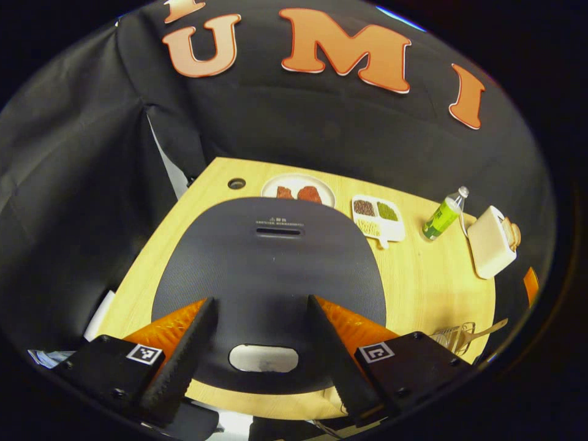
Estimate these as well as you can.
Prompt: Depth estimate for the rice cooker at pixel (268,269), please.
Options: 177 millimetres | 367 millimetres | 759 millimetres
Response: 177 millimetres

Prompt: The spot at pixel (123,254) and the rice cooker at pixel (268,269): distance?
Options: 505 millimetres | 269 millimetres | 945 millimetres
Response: 945 millimetres

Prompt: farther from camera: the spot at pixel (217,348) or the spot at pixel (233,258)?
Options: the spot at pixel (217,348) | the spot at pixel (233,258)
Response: the spot at pixel (233,258)

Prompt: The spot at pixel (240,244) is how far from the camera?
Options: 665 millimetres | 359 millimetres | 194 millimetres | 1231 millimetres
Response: 194 millimetres

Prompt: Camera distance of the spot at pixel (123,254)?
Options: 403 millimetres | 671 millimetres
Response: 671 millimetres

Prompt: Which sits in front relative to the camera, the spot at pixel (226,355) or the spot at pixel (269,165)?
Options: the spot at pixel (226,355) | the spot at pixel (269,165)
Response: the spot at pixel (226,355)

